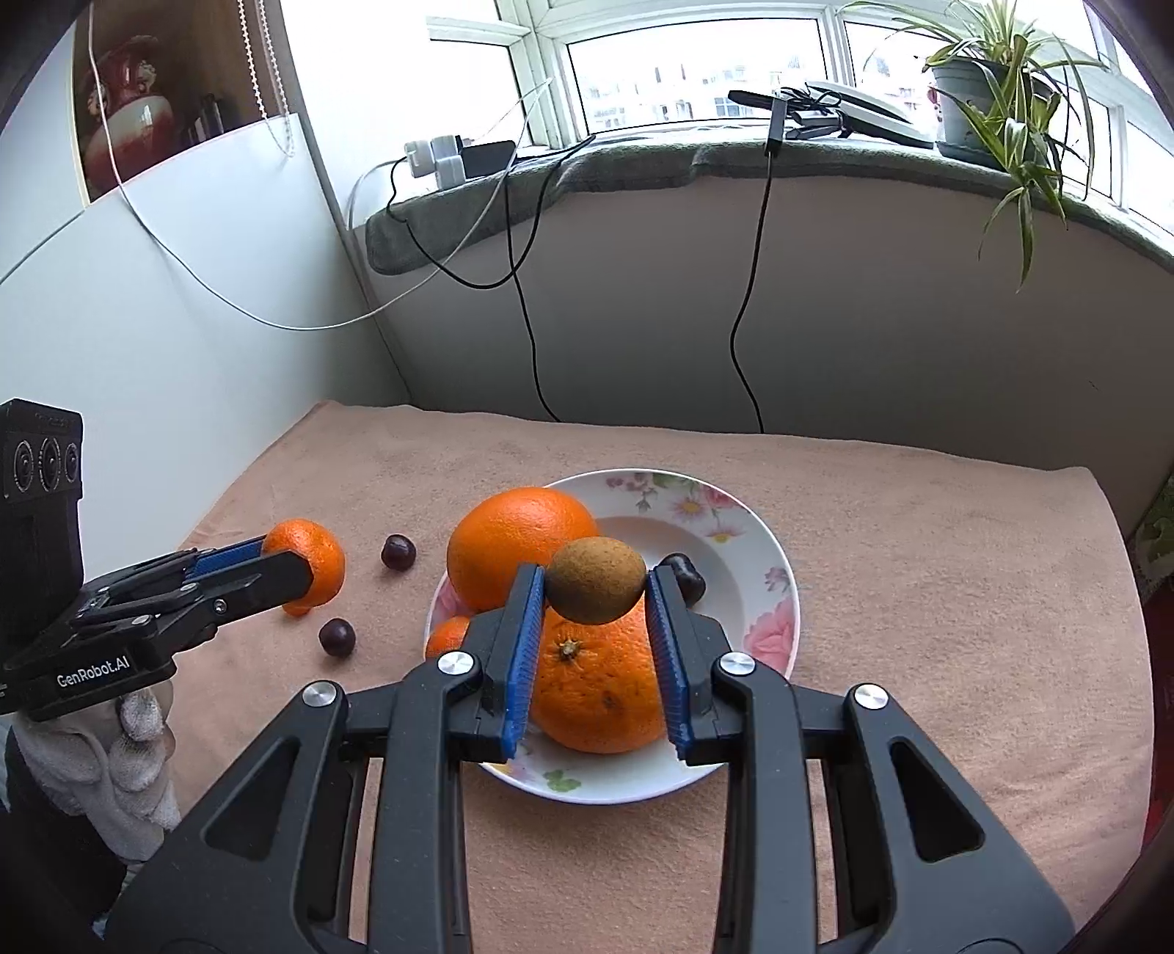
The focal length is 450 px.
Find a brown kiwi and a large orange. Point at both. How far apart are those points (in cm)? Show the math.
Brown kiwi: at (596, 580), depth ≈ 11.2 cm
Large orange: at (518, 547), depth ≈ 18.7 cm
Offset across the image ≈ 3.2 cm
Depth offset = 18.7 − 11.2 = 7.5 cm
Total distance = √(offset across the image² + depth offset²) = √(3.2² + 7.5²) = 8.2 cm
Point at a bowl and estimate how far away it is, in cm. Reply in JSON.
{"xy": [764, 544], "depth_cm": 20.5}
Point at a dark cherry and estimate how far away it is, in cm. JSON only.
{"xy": [690, 577], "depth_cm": 20.7}
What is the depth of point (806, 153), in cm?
26.8
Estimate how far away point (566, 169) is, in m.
0.35
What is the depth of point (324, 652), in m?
0.24
